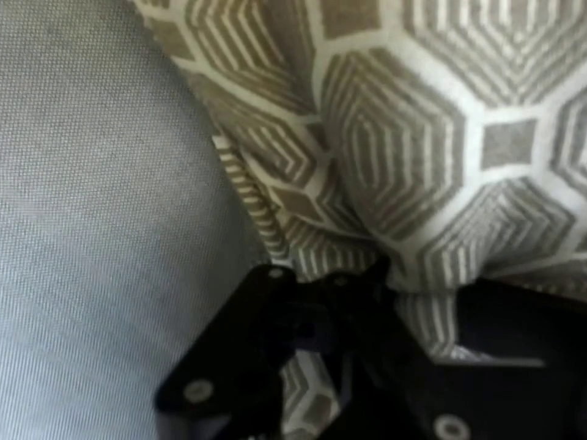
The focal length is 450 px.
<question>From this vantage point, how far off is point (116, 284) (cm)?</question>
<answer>It's 21.7 cm away.</answer>
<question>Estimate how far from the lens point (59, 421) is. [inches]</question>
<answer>Estimated at 9.1 in.</answer>
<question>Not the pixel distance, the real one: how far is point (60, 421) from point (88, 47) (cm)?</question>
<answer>17.7 cm or so.</answer>
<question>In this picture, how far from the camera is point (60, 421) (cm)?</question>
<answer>23.1 cm from the camera.</answer>
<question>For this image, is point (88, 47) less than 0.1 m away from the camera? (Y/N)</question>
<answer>N</answer>
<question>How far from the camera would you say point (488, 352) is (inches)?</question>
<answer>About 4.8 in.</answer>
